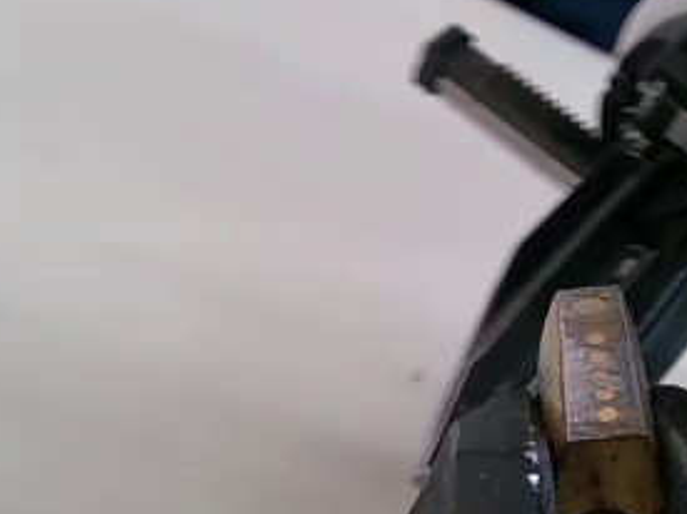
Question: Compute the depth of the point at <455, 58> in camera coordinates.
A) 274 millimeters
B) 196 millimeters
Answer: B

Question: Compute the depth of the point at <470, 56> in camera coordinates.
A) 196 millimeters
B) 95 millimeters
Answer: A

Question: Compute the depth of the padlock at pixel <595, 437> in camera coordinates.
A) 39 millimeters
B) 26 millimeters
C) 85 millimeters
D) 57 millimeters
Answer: C

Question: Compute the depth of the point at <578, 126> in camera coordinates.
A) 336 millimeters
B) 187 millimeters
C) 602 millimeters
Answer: B

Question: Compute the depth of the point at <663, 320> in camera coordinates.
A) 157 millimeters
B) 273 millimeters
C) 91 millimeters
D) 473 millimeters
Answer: A

